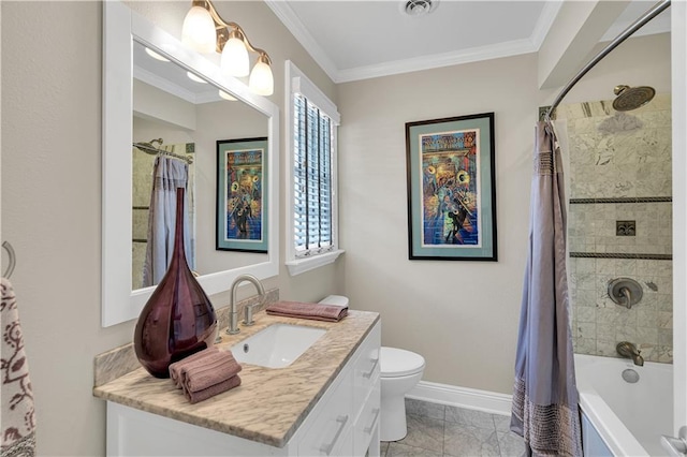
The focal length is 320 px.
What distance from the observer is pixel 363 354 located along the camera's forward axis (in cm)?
131

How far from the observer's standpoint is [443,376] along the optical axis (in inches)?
94.0

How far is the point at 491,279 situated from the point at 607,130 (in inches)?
48.2

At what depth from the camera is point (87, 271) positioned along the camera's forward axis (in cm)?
88

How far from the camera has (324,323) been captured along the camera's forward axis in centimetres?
141

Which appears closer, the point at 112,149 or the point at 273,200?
the point at 112,149

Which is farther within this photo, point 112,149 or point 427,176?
point 427,176

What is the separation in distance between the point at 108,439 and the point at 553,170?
6.98 ft

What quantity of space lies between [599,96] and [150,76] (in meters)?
2.56

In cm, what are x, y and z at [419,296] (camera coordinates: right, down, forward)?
(58, 52, 245)

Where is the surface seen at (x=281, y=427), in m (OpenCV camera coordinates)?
(-0.14, 0.44, 0.70)

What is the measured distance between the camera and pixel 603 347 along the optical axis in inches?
82.3

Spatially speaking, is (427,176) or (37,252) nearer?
(37,252)

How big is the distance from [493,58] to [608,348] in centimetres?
210

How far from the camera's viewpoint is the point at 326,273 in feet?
8.02

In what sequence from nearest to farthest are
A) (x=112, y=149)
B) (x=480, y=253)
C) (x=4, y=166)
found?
(x=4, y=166), (x=112, y=149), (x=480, y=253)

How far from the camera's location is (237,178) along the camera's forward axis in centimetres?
149

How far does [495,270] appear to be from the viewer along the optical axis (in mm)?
2277

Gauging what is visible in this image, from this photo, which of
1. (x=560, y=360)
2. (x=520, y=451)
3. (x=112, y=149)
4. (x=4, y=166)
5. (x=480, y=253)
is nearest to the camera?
(x=4, y=166)

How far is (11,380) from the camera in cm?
59

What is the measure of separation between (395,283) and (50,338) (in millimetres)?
2063

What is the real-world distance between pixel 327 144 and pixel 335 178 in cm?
28

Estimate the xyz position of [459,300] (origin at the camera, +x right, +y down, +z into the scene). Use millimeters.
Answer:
(853, 531, 2350)
